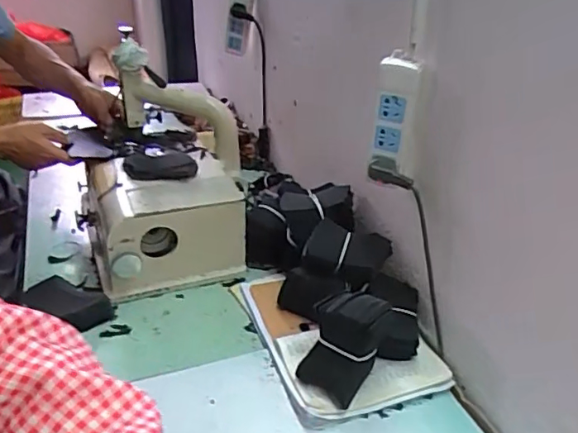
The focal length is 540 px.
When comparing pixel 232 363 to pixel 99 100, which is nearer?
pixel 232 363

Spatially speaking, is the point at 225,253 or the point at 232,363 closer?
the point at 232,363

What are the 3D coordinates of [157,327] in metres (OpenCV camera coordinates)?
(-0.194, 0.164, 0.792)

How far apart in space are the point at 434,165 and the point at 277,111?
0.49 m

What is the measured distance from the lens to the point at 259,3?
1160mm

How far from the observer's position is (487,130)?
636mm

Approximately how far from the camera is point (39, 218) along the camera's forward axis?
3.321ft

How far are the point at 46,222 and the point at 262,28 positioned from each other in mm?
607

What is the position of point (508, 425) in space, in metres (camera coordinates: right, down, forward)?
(0.263, 0.251, 0.643)

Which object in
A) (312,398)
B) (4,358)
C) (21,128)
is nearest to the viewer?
(4,358)

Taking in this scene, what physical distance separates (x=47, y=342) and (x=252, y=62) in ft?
3.37

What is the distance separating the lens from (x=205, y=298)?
2.825 ft

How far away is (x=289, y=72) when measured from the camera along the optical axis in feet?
3.63

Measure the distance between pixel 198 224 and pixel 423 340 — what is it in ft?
1.24

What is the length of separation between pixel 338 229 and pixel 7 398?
1.829 feet

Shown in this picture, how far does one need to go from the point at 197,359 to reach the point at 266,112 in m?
0.68

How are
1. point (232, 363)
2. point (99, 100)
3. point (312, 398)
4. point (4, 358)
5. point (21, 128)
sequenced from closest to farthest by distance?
1. point (4, 358)
2. point (312, 398)
3. point (232, 363)
4. point (21, 128)
5. point (99, 100)

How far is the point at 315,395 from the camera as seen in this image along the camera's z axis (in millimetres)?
672

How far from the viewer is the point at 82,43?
8.696ft

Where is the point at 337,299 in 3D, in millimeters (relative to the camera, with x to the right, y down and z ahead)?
(62, 105, 681)

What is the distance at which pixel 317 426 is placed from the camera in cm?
65.3

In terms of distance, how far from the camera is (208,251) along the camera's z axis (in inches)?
34.29

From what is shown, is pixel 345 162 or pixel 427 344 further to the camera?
pixel 345 162
